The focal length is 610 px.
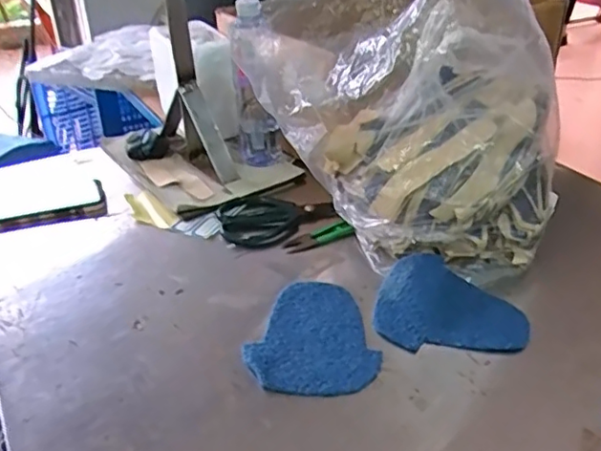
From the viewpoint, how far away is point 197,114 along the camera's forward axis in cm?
90.8

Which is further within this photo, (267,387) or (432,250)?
(432,250)

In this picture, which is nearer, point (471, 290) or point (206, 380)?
point (206, 380)

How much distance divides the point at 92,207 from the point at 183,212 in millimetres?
135

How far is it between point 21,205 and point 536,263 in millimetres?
711

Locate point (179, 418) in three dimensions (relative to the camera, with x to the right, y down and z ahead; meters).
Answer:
(-0.105, 0.167, 0.532)

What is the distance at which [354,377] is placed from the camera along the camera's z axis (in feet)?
1.847

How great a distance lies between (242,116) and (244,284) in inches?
13.01

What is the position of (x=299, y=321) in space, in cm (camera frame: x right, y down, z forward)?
(-0.1, 10.0, 63.2)

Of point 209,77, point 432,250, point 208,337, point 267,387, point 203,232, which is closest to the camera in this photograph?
point 267,387

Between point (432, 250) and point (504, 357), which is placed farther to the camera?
point (432, 250)

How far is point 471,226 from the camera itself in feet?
2.203

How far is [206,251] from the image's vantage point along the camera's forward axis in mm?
772

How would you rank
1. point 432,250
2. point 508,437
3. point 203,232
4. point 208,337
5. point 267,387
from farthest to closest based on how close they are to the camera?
point 203,232
point 432,250
point 208,337
point 267,387
point 508,437

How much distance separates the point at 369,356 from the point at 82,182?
0.548 meters

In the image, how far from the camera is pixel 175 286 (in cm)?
70.7

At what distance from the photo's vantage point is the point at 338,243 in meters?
0.781

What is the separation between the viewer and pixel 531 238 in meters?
0.694

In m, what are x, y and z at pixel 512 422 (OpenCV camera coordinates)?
(0.182, 0.169, 0.513)

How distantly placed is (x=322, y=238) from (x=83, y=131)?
1.751 meters

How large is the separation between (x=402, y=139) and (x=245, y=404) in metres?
0.340

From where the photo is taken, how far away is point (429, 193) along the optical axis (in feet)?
2.184

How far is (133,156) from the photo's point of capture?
96.3 cm
